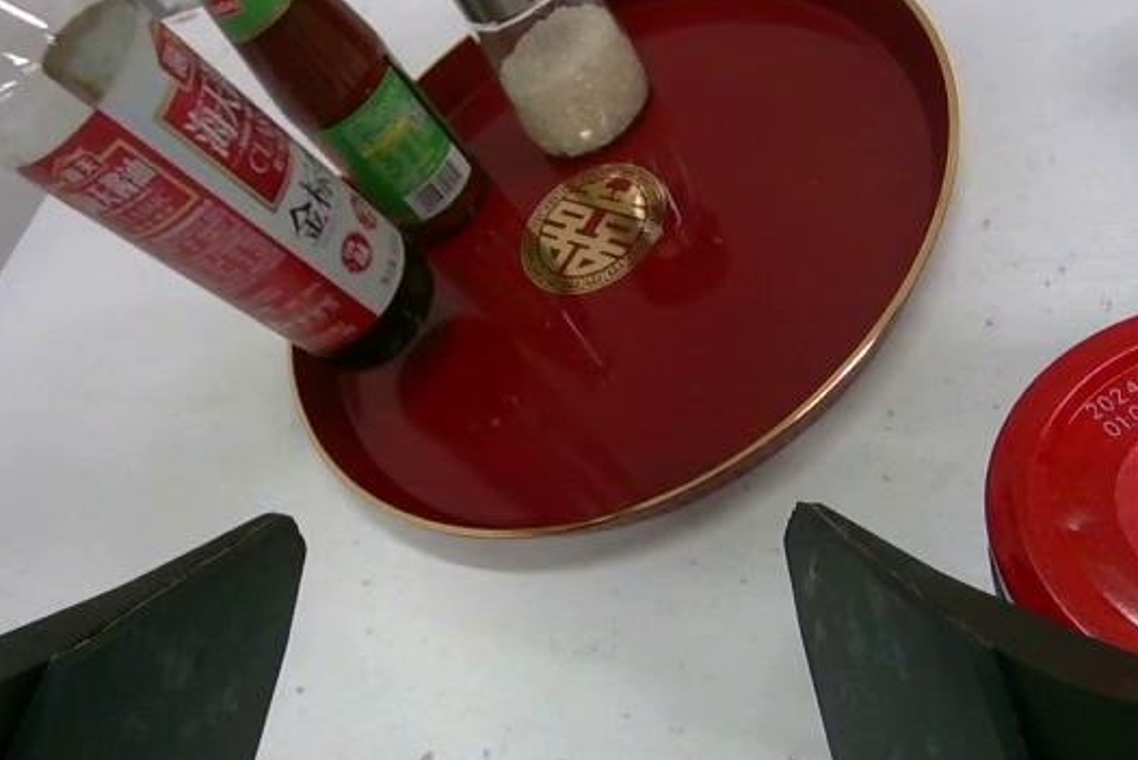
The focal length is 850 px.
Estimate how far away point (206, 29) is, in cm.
68.2
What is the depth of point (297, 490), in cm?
39.2
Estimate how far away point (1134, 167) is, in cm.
28.0
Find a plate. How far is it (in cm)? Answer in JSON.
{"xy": [598, 375], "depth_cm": 33.8}
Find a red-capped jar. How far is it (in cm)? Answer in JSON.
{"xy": [1121, 490], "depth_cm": 11.9}
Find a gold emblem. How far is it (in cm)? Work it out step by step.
Pixel: (598, 224)
Edges: (537, 284), (647, 174)
Apparent size = sqrt((647 - 537)**2 + (284 - 174)**2) = 156 px
Actual size ~ 6.9 cm
Distance = focal length * actual size / apparent size = 850 * 6.9 / 156 = 37.6 cm
